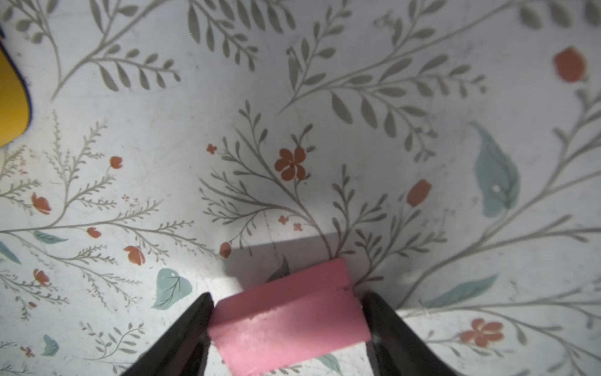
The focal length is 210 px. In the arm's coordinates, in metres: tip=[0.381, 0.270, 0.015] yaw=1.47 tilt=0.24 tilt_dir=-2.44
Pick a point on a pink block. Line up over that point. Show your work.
Pink block: at (289, 322)
Spot straight below the gripper: (293, 304)
Gap right in the image ~ 0.001 m
Gap up in the image ~ 0.004 m
Image right, in the arm's axes = (cos(yaw), sin(yaw)) = (cos(1.47), sin(1.47)) = (0.101, 0.995)
Image up, in the arm's axes = (-sin(yaw), cos(yaw)) = (-0.995, 0.101)
Move = gap right * image right + gap up * image up = 0.001 * (0.101, 0.995) + 0.004 * (-0.995, 0.101) = (-0.004, 0.001) m
Target = tip + move = (0.381, 0.270) + (-0.004, 0.001) = (0.377, 0.271) m
Length of the move = sqrt((-0.004)**2 + 0.001**2) = 0.004 m
Lined up already (within 0.02 m)? 0.004 < 0.02, so yes
